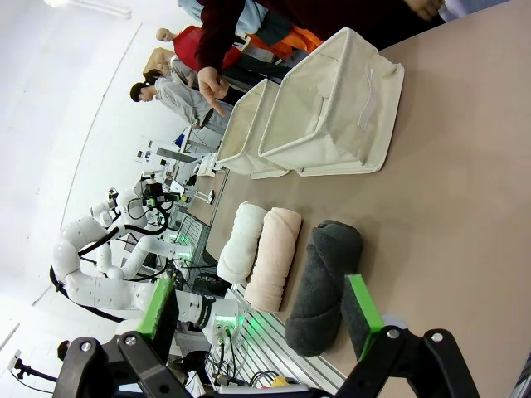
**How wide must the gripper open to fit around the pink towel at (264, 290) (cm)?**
7.1 centimeters

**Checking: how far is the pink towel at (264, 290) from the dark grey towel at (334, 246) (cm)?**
22.7 centimeters

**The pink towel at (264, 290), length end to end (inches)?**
8.4 inches

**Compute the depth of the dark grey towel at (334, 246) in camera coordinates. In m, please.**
0.419 meters

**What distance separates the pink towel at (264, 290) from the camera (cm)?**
58.7 centimeters

